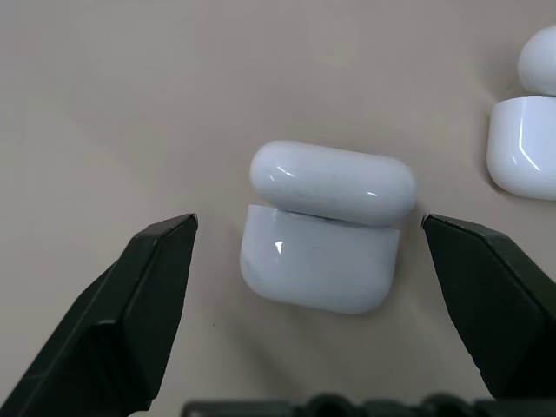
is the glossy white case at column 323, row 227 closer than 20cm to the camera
yes
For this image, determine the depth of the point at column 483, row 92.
11.9cm
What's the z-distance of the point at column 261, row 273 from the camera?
10.0cm
